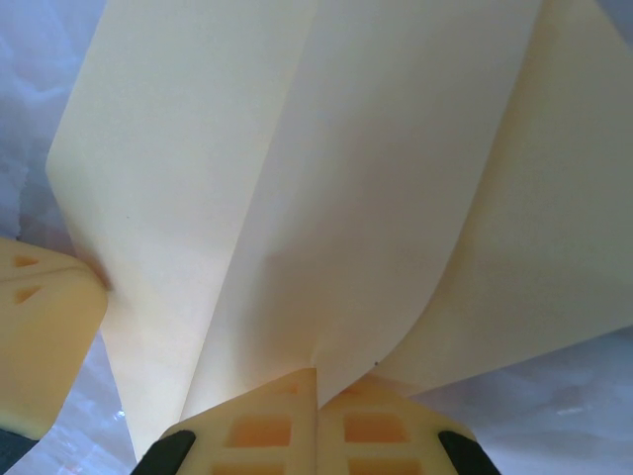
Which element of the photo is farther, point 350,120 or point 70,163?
point 70,163

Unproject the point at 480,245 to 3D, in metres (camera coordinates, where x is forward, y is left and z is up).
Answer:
(0.061, -0.026, -0.001)

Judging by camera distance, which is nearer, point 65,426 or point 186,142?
point 186,142

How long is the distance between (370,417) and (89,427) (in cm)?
14.9

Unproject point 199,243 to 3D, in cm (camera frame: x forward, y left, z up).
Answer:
(8.4, 2.5, 0.0)

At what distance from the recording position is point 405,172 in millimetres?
61

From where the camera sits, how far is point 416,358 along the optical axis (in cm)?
7.6

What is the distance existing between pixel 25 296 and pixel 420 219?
0.09 metres

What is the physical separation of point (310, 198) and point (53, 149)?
0.219 feet

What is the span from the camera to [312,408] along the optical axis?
2.78 inches

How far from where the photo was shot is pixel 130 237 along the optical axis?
0.09 metres

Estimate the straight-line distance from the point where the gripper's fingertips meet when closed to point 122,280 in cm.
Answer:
5.8

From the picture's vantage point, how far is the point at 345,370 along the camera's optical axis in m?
0.08

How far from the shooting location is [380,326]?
74mm

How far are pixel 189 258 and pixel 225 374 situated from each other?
0.112ft

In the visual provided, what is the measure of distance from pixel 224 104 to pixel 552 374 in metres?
0.07

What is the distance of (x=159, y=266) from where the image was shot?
3.65 inches

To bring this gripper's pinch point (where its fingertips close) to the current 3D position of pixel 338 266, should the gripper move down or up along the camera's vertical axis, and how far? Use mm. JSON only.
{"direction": "up", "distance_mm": 31}

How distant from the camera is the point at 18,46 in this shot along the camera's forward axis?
3.17 inches

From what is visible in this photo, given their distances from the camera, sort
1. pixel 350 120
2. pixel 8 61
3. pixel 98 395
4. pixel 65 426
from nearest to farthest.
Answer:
pixel 350 120, pixel 8 61, pixel 98 395, pixel 65 426

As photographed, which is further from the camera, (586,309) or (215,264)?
(215,264)

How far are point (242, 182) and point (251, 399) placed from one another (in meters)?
0.04

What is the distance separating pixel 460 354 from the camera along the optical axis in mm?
72

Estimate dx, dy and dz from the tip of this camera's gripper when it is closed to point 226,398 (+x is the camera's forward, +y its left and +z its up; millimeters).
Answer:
(12, 25, -7)

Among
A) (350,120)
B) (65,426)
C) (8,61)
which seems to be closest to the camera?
(350,120)

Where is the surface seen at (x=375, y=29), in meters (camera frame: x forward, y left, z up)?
(0.053, -0.008, 0.029)

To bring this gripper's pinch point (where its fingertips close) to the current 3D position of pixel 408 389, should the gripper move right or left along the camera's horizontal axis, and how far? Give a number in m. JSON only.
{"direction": "right", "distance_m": 0.018}
